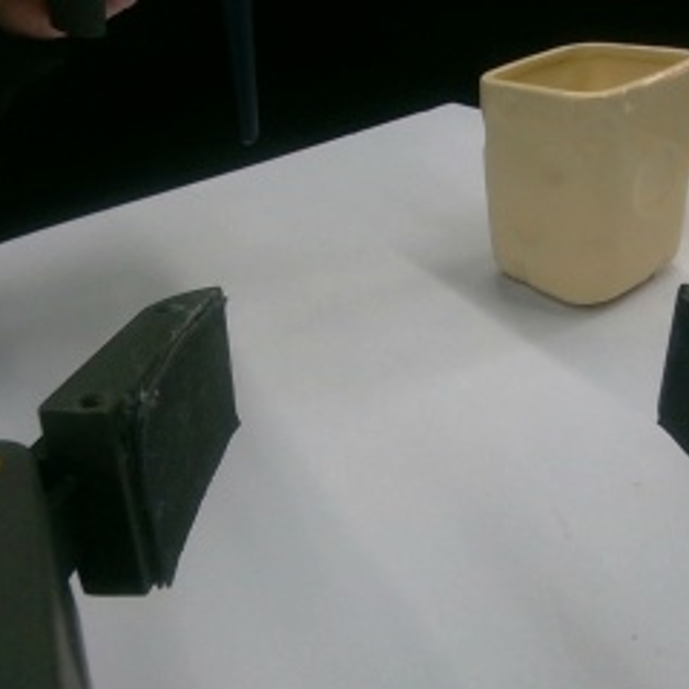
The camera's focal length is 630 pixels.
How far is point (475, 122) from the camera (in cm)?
61.7
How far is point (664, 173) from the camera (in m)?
0.294
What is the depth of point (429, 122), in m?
0.637
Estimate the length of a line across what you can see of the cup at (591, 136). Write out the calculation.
True size ≈ 14.0 cm
Edge pixels: (591, 44), (591, 305)
Size in pixels = 305 - 44 = 261 px
